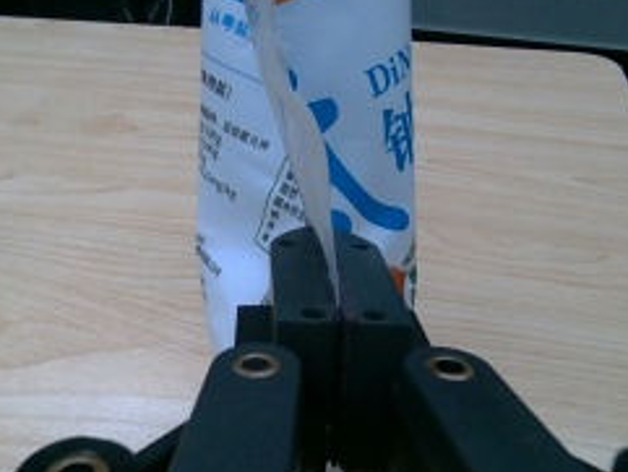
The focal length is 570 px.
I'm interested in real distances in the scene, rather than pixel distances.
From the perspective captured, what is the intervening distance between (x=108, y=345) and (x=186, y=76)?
0.807 feet

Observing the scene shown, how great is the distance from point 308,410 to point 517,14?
5.250 feet

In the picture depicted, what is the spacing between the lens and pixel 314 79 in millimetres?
105

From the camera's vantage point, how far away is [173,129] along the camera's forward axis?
1.117 feet

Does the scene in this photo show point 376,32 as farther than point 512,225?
No

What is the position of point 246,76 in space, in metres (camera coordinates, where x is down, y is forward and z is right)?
(-0.032, 0.114, -0.014)

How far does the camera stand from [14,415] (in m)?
0.184

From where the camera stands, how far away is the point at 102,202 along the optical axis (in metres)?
0.283

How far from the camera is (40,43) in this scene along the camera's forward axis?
454mm

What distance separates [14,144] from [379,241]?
0.284m

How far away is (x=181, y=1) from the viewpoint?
1808 millimetres

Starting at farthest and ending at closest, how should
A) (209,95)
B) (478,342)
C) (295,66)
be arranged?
1. (478,342)
2. (209,95)
3. (295,66)

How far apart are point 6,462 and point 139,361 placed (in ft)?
0.177

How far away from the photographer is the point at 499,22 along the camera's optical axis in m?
1.507

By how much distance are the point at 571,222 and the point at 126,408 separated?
21.1cm

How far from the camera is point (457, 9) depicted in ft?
4.987

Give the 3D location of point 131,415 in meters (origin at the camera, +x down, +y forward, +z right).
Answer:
(0.061, 0.186, -0.062)

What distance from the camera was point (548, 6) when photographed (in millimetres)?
1451

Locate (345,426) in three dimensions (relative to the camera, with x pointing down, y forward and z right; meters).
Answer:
(0.028, 0.081, 0.004)

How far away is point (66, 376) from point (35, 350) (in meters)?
0.021

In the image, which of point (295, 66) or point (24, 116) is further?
point (24, 116)

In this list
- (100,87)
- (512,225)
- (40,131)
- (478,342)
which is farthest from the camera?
(100,87)

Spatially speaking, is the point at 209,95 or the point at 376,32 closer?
the point at 376,32
